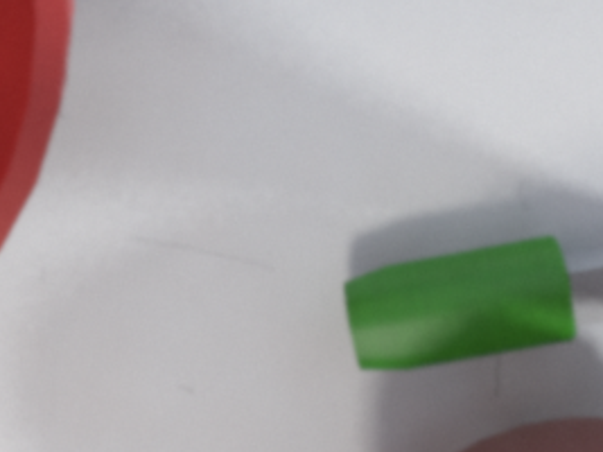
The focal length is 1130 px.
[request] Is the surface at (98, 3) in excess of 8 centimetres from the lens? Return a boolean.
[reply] True
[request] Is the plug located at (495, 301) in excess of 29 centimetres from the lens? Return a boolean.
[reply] False
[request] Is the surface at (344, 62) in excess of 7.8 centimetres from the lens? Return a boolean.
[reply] True
